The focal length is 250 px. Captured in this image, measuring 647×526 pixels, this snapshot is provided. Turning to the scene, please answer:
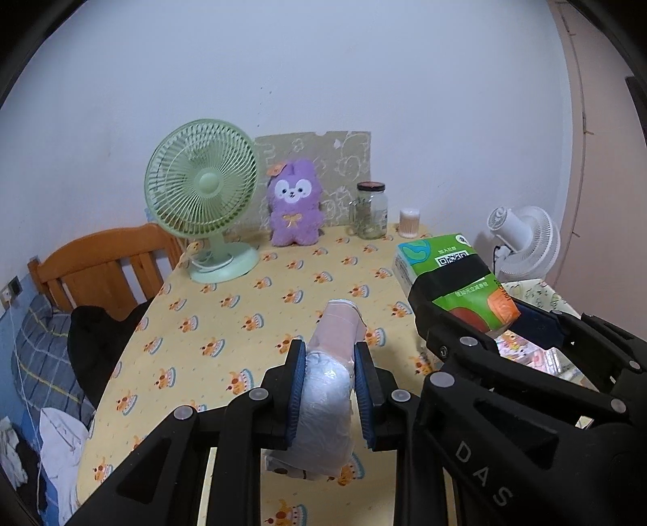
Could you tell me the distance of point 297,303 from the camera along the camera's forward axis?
1.372ft

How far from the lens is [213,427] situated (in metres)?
0.063

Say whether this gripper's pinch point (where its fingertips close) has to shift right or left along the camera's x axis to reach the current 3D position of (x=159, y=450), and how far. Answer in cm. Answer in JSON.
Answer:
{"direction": "left", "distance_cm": 4.6}

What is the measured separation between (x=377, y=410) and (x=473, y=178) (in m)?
0.890

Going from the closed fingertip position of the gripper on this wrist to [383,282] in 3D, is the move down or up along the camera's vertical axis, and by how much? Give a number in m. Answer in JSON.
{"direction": "up", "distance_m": 0.037}

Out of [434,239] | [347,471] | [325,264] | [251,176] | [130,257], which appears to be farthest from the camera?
[130,257]

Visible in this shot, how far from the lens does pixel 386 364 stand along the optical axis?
0.987 feet

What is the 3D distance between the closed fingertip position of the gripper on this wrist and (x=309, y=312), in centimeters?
26.7

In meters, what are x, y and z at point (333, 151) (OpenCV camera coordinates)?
(0.020, -0.359, 0.610)

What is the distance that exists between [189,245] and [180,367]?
47.4 centimetres

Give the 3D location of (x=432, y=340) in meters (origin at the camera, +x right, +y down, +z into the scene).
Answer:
(0.044, 0.024, 0.097)

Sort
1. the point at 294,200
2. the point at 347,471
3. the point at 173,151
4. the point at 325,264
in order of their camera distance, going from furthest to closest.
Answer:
the point at 294,200 → the point at 325,264 → the point at 173,151 → the point at 347,471

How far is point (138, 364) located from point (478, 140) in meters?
1.061

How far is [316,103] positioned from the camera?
53.2cm

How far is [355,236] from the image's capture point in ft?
2.141

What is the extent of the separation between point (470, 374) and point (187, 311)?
17.93 inches

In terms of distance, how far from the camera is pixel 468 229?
2.610 feet

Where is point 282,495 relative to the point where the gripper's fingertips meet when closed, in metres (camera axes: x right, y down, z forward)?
(-0.041, 0.161, 0.035)

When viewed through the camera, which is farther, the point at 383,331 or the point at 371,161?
the point at 371,161

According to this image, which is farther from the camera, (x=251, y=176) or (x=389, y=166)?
(x=389, y=166)

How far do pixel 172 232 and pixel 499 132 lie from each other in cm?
102.1

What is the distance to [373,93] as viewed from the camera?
529 mm

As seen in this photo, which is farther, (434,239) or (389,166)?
(389,166)

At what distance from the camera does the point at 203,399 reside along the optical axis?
257mm

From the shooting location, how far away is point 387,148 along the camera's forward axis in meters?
0.623

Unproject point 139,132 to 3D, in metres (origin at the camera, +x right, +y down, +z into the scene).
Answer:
(-0.533, -0.428, 0.459)

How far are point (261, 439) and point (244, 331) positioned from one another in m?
0.321
